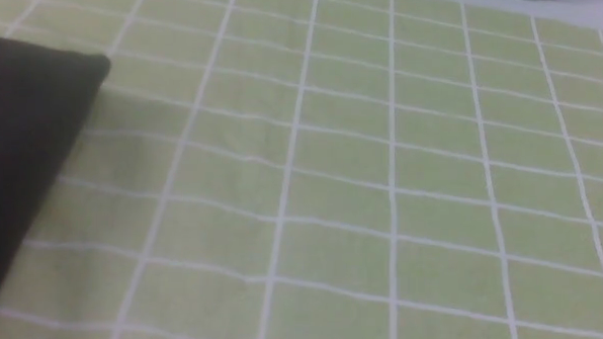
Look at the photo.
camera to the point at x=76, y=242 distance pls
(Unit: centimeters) 35.9 centimeters
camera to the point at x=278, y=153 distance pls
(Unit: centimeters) 43.3 centimeters
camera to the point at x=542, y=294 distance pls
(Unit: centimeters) 37.3 centimeters
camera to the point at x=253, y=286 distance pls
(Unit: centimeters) 35.3 centimeters
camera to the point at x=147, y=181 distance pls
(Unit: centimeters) 39.9 centimeters
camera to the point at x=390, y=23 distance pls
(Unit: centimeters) 57.5 centimeters
